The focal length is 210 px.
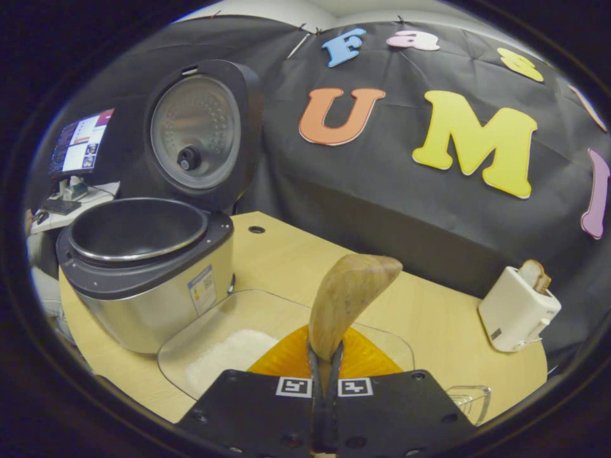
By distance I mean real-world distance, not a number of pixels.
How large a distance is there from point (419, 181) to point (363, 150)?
215 millimetres

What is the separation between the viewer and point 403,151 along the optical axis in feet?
1.67

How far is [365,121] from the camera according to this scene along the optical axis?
1.889 ft

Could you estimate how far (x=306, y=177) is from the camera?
2.405 ft

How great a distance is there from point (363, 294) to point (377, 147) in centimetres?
60.5

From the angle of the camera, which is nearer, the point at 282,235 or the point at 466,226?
the point at 466,226

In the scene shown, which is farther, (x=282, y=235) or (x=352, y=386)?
(x=282, y=235)

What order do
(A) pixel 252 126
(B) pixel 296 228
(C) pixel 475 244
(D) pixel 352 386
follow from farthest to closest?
1. (B) pixel 296 228
2. (C) pixel 475 244
3. (A) pixel 252 126
4. (D) pixel 352 386

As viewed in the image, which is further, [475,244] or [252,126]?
[475,244]

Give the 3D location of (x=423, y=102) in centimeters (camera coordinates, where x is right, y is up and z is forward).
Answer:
(35.4, 46.4, 43.8)

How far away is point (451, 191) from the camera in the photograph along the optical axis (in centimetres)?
43.2

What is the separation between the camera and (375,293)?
8.6 cm

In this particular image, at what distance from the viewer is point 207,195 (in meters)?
0.25

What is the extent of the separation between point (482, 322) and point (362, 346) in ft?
1.58

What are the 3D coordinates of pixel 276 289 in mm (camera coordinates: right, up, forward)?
(-59, -134, 383)

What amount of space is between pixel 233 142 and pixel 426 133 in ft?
1.75

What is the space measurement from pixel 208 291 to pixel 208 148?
0.21m

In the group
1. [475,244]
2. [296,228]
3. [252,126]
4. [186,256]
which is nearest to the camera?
[186,256]

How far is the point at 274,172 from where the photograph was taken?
0.84 m

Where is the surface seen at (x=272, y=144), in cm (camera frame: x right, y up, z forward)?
(-15.5, 42.7, 83.4)

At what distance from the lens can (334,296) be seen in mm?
91

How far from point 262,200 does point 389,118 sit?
65.5 centimetres

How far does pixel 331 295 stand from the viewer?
9.1 centimetres
